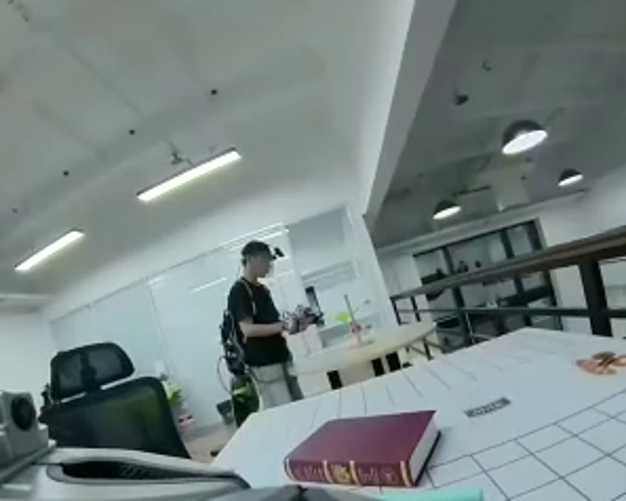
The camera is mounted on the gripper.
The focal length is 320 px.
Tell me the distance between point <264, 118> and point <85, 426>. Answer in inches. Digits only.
150.7
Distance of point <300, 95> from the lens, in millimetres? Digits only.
3772
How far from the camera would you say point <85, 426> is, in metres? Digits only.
0.873
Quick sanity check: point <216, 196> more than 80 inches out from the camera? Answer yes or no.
Yes
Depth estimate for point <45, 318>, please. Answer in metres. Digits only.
4.408
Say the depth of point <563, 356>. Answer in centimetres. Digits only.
57.7
